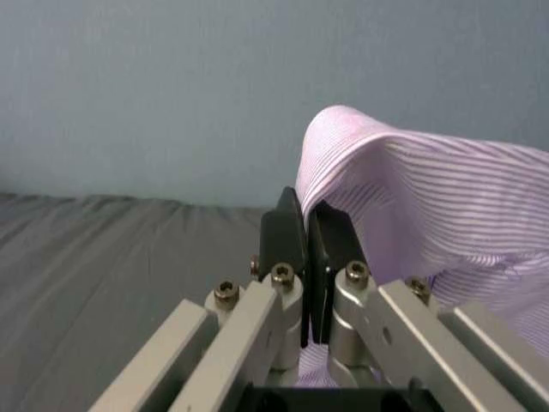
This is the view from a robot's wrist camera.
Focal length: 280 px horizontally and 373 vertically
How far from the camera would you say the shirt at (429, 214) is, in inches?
The depth is 5 inches.
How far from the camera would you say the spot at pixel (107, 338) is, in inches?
The depth is 14 inches.
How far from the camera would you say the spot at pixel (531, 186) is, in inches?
The depth is 5 inches.
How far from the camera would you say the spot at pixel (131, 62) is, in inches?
The depth is 18 inches.
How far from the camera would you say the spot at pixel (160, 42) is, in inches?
The depth is 17 inches.
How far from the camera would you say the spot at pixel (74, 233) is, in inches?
The depth is 20 inches.
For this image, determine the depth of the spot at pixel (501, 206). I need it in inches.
It's 5 inches away.
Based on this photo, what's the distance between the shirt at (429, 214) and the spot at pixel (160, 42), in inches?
17 inches or so.
